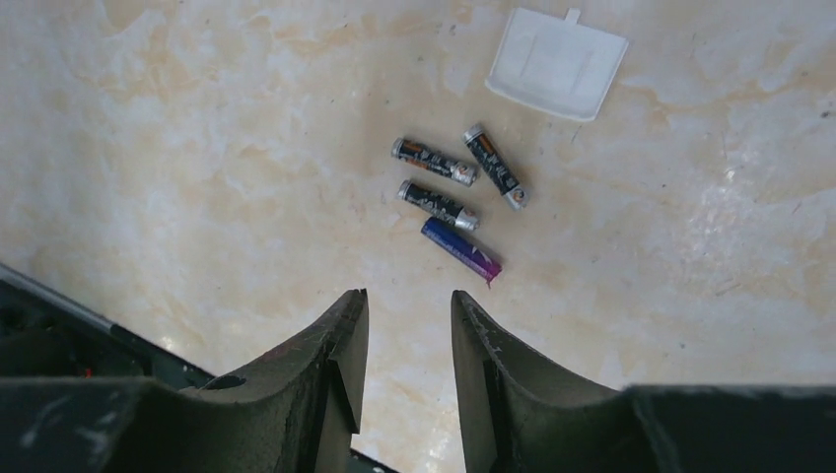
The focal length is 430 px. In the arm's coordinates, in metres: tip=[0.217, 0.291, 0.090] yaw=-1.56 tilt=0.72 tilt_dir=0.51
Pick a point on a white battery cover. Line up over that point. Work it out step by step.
White battery cover: at (557, 62)
Going straight down, the gripper lands at: (461, 250)
Offset right in the image ≈ 0.038 m
Offset up in the image ≈ 0.086 m
Image right, in the arm's axes = (cos(yaw), sin(yaw)) = (cos(-1.56), sin(-1.56)) = (0.011, -1.000)
Image up, in the arm's axes = (-sin(yaw), cos(yaw)) = (1.000, 0.011)
Move = offset right × image right + offset up × image up = 0.038 × (0.011, -1.000) + 0.086 × (1.000, 0.011) = (0.086, -0.037) m
Goal = tip + move = (0.217, 0.291) + (0.086, -0.037) = (0.303, 0.254) m
Distance to move = √(0.086² + (-0.037)²) = 0.094 m
Lined up already (within 0.02 m)? 0.094 ≥ 0.02, so no
